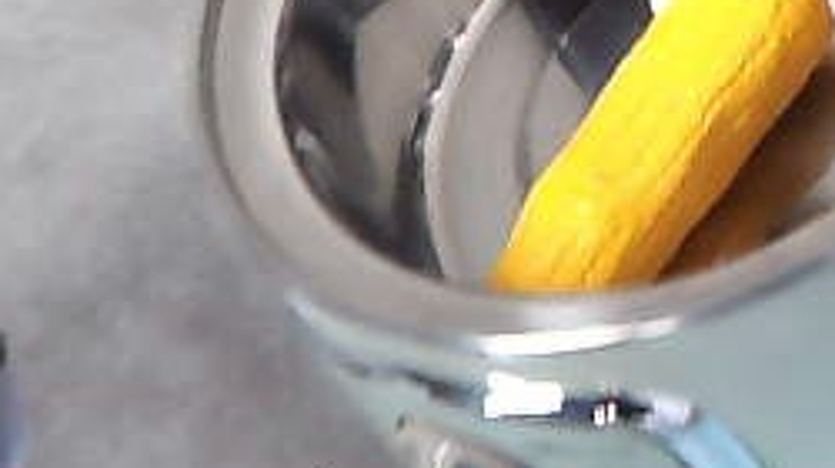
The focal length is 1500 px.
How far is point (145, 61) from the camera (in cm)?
61.4
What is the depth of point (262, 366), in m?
0.499
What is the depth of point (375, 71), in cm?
43.3
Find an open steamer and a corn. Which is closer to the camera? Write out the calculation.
Open steamer: pixel (793, 356), depth ≈ 30.3 cm
Corn: pixel (673, 115), depth ≈ 38.1 cm
Depths: 30.3 < 38.1
Answer: open steamer
